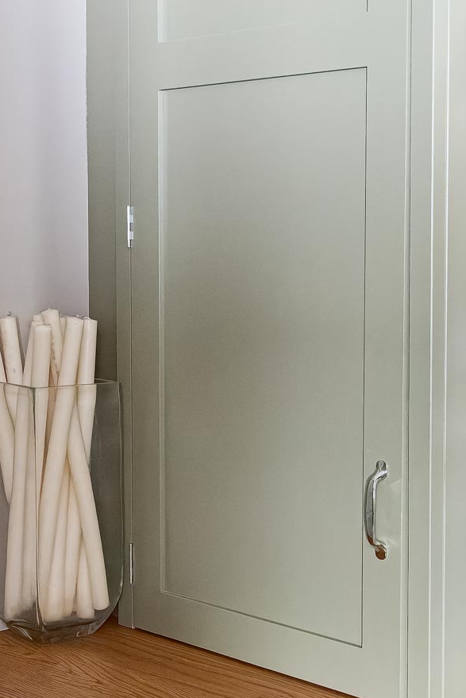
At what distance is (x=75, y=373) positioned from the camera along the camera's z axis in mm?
1874

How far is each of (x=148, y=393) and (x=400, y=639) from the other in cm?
55

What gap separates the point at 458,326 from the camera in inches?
60.4

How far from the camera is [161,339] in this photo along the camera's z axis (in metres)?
1.87

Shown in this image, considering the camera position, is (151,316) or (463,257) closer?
(463,257)

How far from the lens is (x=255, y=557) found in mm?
1738

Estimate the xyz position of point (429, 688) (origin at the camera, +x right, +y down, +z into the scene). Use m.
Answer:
(0.24, 0.41, 1.53)

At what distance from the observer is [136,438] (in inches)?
75.2

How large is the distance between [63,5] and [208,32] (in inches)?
14.6

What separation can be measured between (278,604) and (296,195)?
55 cm

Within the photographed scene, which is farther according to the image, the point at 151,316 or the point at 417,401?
the point at 151,316

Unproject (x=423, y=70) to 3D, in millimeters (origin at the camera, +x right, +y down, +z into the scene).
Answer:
(223, -326, 1486)

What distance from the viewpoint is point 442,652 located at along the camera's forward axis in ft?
5.05

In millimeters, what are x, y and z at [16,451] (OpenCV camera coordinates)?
(-308, 147, 1831)

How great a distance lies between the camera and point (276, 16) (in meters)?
1.66

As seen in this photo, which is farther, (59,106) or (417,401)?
(59,106)

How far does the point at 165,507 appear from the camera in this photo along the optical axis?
1870 millimetres

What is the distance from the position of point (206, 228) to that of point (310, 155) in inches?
8.5

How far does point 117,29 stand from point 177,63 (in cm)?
17

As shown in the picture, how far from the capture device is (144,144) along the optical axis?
6.14 ft

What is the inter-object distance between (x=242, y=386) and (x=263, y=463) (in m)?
0.11
